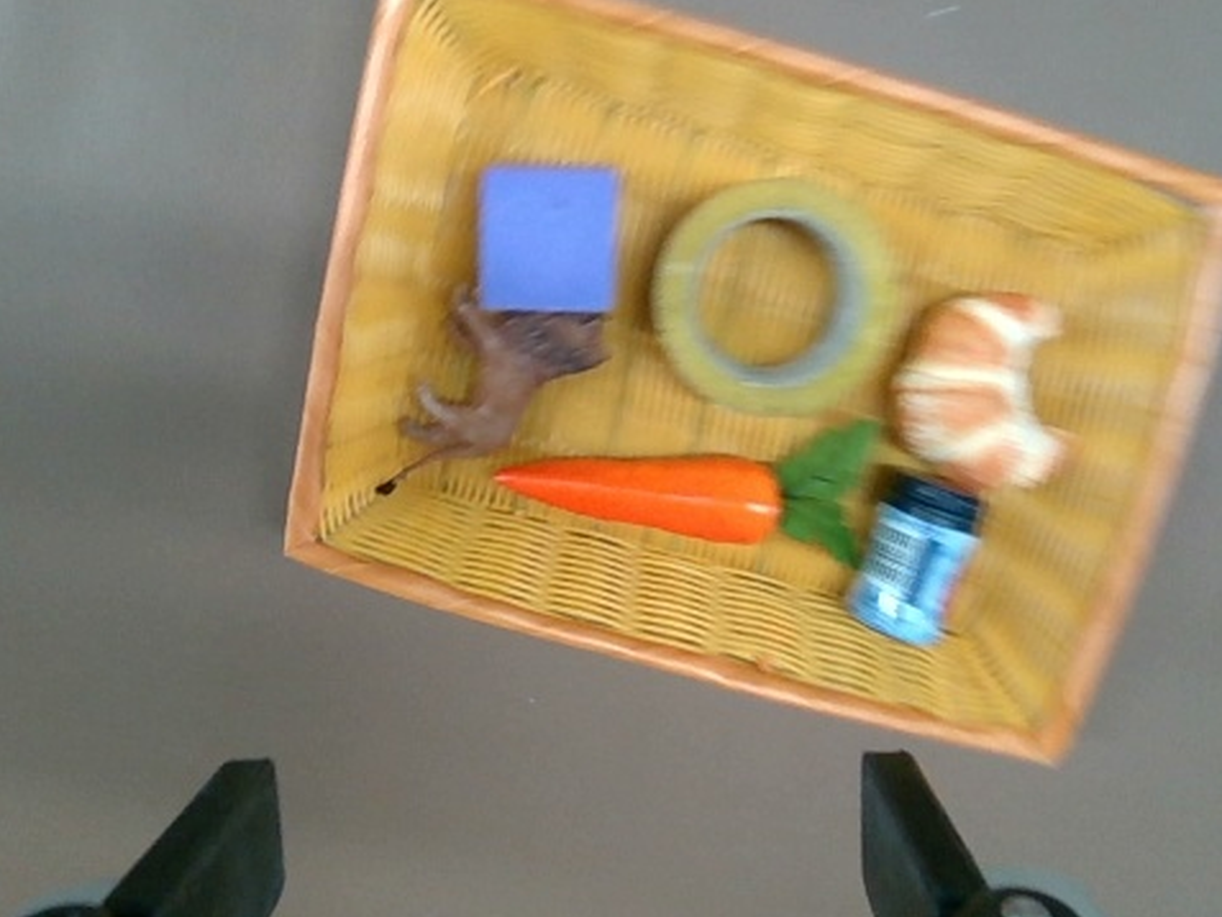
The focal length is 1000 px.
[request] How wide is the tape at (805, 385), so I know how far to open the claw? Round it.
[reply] 12 centimetres
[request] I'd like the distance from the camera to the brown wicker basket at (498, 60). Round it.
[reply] 47 centimetres
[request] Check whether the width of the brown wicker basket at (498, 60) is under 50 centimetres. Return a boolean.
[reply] true
